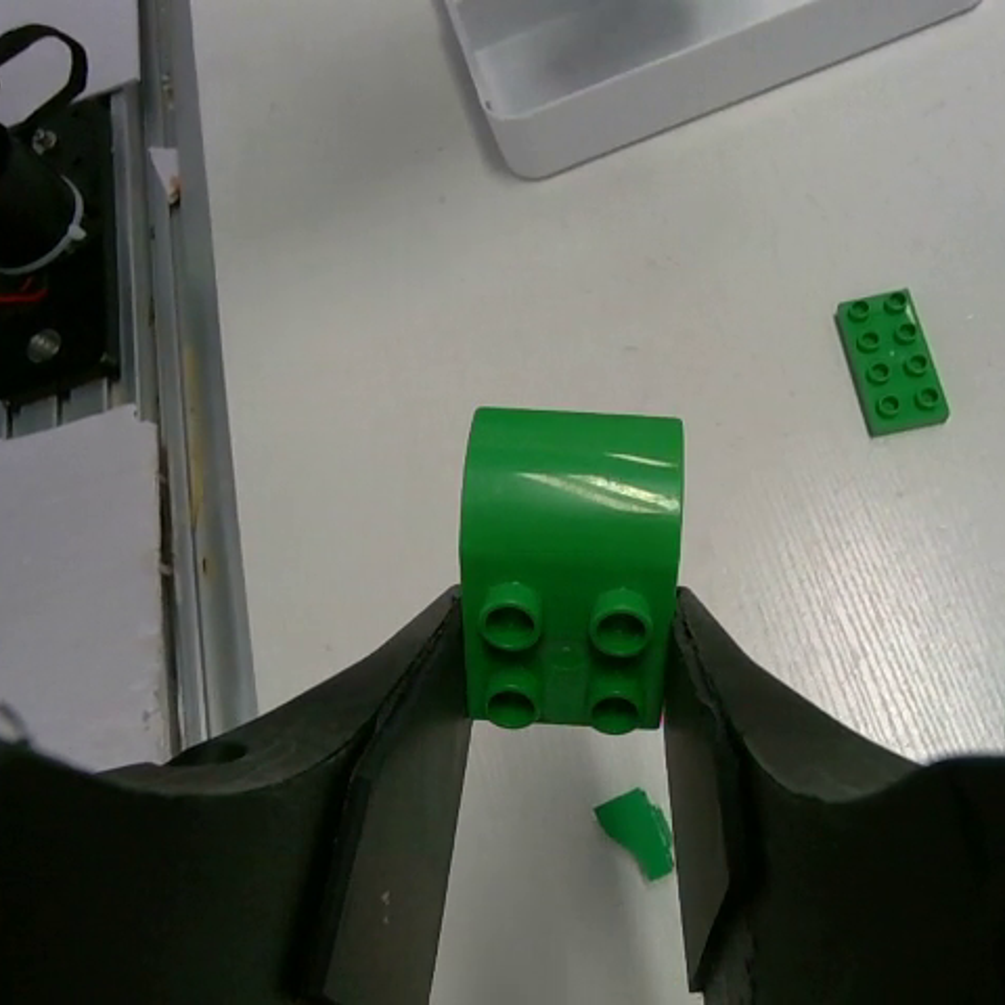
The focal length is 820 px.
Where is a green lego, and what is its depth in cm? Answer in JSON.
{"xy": [570, 497], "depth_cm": 11.6}
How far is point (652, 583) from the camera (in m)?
0.120
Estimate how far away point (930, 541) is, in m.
0.333
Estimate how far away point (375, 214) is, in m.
0.443
